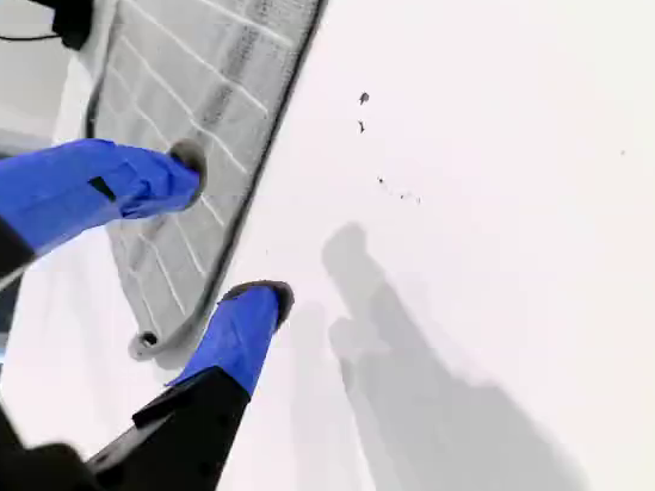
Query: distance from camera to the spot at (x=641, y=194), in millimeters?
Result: Roughly 91mm from the viewpoint.
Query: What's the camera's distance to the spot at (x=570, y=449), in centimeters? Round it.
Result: It's roughly 10cm from the lens.
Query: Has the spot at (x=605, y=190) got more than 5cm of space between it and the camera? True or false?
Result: True
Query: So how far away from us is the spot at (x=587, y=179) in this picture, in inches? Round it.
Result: I'd say 4in.
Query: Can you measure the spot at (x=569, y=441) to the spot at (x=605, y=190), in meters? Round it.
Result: I'd say 0.04m.
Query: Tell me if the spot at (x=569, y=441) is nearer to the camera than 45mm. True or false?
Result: False
